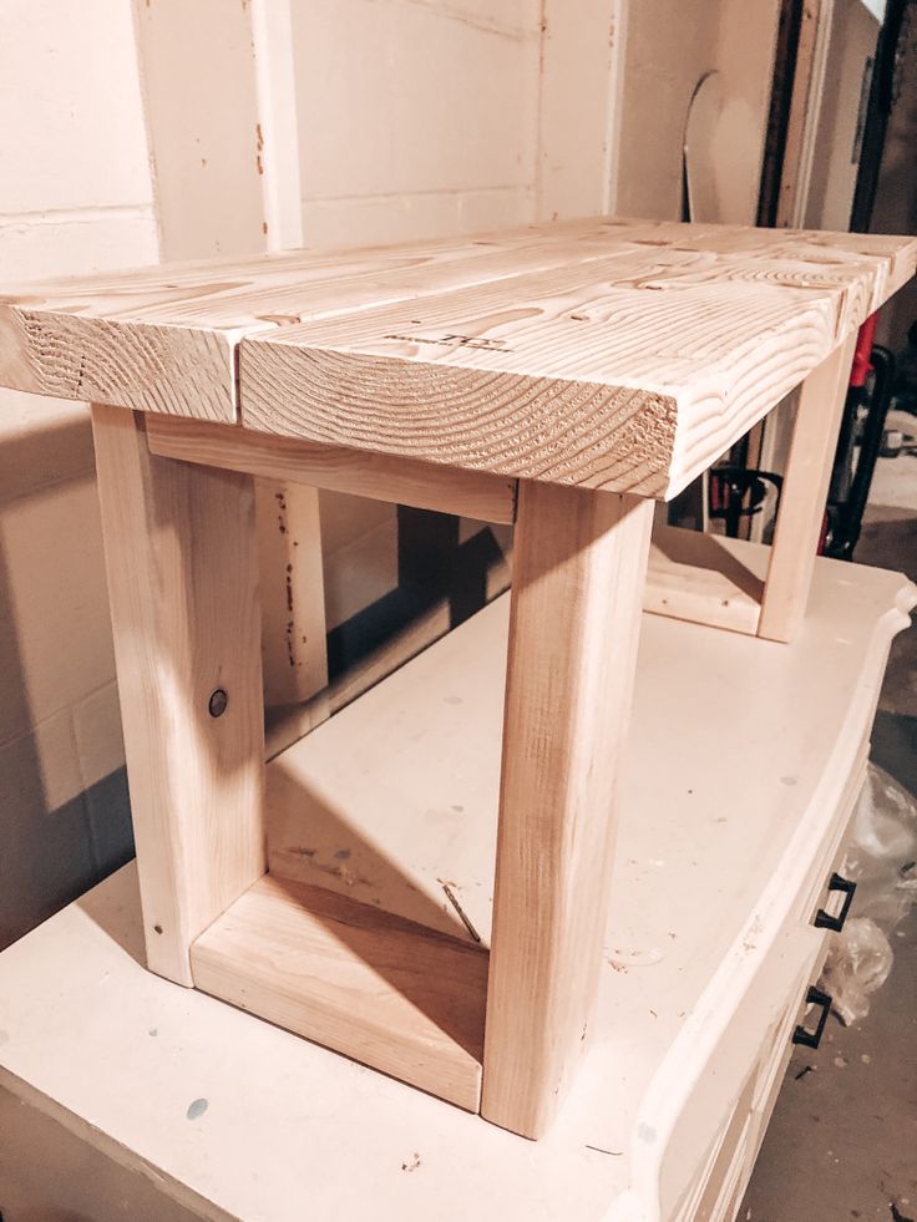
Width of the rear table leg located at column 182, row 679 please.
3.4 in
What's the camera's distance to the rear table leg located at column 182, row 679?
33.9 in
